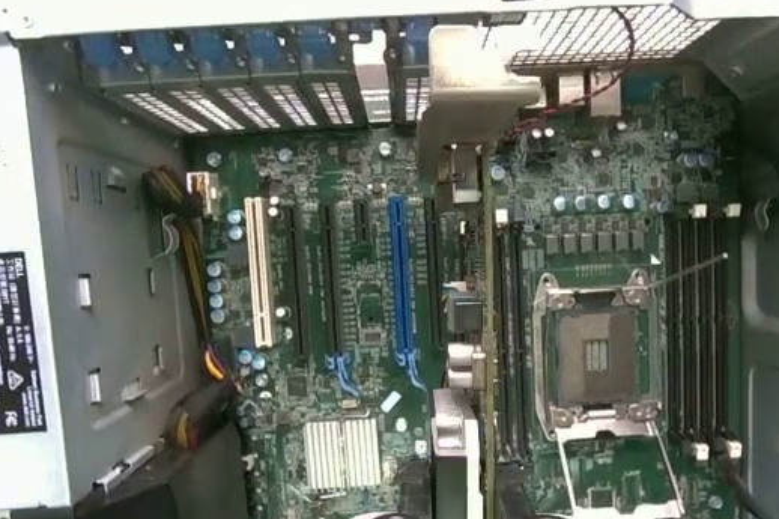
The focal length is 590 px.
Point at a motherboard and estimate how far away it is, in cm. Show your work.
Position in the image: (345, 277)
Endpoints: (209, 308), (739, 308)
Size in the image = 739 - 209 = 530 px
Real size: about 32.2 cm
Depth = focal length * real size / size in the image = 590 * 32.2 / 530 = 35.8 cm
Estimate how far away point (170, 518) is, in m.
0.249
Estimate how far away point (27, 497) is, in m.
0.212
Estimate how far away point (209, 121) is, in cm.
30.9
